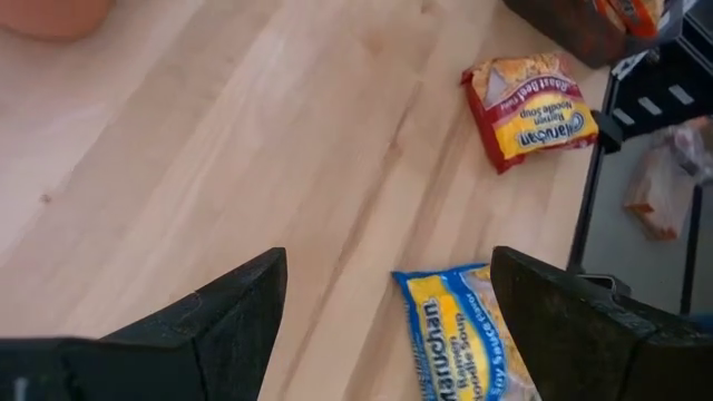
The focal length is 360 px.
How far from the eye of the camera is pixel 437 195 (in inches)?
13.02

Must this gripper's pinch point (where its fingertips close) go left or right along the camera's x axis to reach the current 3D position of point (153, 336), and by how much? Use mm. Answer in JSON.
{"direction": "left", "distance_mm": 43}

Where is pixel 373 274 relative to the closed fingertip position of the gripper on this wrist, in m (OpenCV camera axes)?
(0.001, 0.038, 0.183)

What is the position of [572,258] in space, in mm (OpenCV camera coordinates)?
(222, 58, 375)

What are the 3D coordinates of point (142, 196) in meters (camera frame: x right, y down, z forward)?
(-0.146, -0.005, 0.240)

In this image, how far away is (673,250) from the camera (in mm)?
1657

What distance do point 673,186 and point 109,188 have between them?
7.050 feet

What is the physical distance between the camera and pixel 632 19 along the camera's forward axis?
39.5 centimetres

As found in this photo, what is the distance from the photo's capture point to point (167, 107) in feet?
0.842

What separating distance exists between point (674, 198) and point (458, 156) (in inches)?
73.25

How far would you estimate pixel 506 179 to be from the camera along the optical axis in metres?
0.367

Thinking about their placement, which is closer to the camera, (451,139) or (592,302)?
(592,302)

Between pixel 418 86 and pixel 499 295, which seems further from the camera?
pixel 418 86

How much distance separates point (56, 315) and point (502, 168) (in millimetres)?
362

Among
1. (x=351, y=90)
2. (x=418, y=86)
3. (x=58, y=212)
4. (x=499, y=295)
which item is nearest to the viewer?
(x=499, y=295)

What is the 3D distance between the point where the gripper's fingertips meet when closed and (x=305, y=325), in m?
0.178

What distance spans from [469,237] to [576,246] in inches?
5.36

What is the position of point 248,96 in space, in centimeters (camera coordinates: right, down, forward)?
(-8.6, -8.4, 28.1)

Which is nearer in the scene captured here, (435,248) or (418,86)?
(435,248)

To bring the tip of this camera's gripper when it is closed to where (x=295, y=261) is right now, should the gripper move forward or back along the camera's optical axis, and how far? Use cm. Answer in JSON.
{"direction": "forward", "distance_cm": 16.1}

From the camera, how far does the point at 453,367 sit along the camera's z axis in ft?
0.890

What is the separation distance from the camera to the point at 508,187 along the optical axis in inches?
14.42

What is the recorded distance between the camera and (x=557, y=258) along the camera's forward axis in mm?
370

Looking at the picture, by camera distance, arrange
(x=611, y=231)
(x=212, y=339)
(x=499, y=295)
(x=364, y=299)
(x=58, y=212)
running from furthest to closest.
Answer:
(x=611, y=231)
(x=364, y=299)
(x=58, y=212)
(x=499, y=295)
(x=212, y=339)

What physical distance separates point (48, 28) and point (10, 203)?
10.9 cm

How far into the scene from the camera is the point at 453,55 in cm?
37.2
